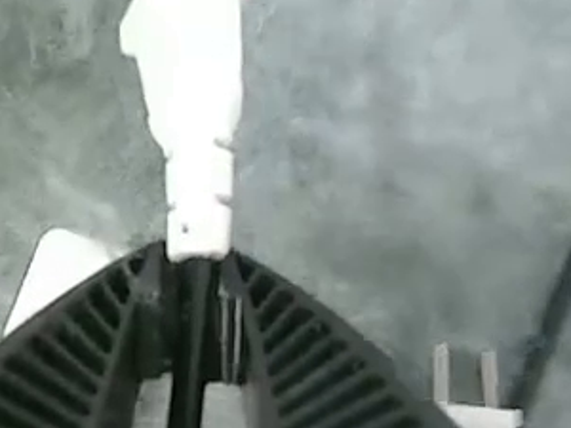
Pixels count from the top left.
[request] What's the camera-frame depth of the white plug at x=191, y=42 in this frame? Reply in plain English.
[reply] The white plug at x=191, y=42 sits about 12.9 centimetres away.
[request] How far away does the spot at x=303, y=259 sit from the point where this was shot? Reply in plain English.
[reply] About 21.3 centimetres.
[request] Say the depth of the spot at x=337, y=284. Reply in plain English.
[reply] About 21.4 centimetres from the camera.
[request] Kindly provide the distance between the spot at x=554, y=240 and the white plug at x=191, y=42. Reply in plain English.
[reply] Approximately 13.4 centimetres.
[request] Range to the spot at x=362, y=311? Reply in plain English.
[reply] Roughly 21.4 centimetres.
